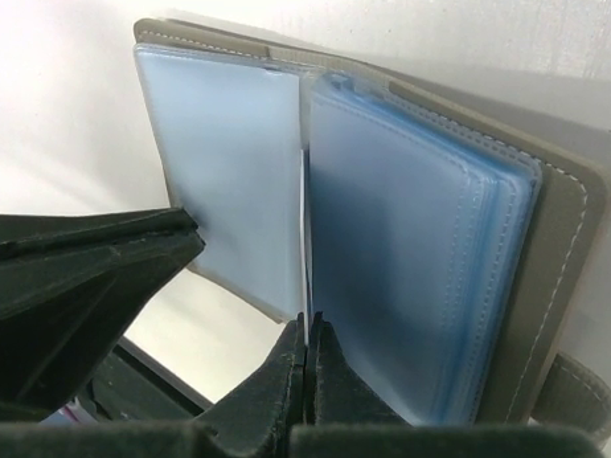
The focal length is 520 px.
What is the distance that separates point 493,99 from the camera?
0.115 meters

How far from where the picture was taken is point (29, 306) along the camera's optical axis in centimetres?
14.6

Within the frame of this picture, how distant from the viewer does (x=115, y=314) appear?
189mm

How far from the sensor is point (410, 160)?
0.380 feet

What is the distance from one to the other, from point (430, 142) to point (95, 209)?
22.0 centimetres

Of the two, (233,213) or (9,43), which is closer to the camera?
(233,213)

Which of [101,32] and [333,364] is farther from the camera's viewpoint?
[101,32]

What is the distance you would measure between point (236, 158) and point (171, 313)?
133 millimetres

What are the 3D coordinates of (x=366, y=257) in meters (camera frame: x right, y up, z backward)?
(0.017, -0.008, -0.139)

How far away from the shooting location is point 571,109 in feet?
0.342

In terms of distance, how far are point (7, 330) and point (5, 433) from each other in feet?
0.471

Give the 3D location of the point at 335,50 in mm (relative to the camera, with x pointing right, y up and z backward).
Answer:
(8, 46, -138)

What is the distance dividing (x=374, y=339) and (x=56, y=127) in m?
0.211

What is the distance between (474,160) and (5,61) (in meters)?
0.268

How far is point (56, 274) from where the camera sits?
0.507ft

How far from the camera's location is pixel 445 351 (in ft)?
0.418

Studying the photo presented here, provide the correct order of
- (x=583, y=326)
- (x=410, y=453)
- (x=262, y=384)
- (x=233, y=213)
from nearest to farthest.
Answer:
(x=410, y=453), (x=262, y=384), (x=583, y=326), (x=233, y=213)

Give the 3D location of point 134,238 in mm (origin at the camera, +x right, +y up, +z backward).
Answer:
(-58, -4, -181)

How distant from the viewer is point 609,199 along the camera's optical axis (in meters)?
0.099

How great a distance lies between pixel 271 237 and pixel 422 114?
7.5cm

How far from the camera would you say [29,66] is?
26.5 cm

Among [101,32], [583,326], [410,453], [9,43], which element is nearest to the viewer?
[410,453]

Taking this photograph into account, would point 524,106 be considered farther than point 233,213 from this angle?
No
